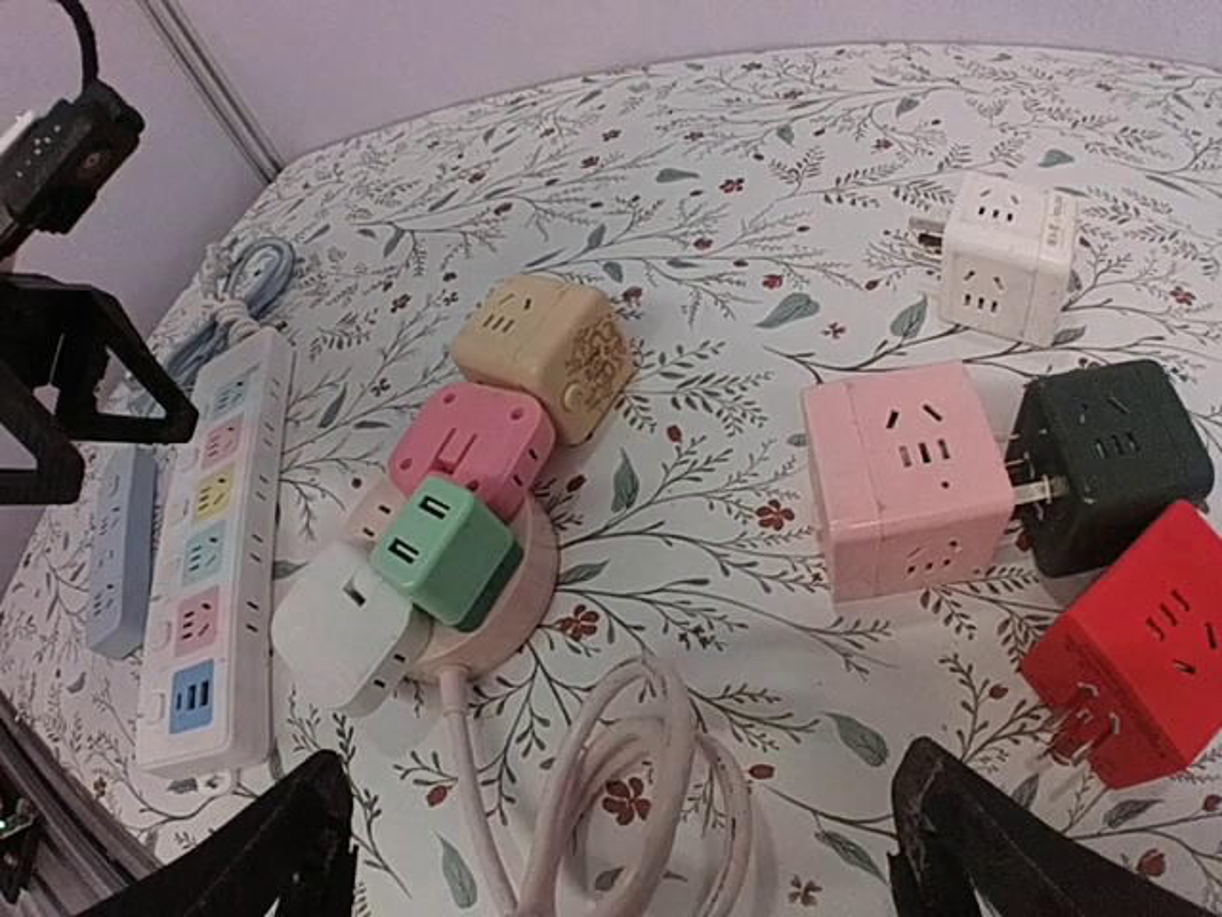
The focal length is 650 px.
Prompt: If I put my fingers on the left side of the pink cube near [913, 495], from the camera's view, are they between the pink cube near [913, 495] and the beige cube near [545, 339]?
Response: yes

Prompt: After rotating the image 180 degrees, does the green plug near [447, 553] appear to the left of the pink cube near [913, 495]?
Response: no

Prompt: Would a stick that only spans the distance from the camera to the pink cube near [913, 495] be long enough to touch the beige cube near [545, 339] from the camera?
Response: no

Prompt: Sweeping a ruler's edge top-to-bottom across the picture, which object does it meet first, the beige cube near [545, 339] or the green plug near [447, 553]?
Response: the beige cube

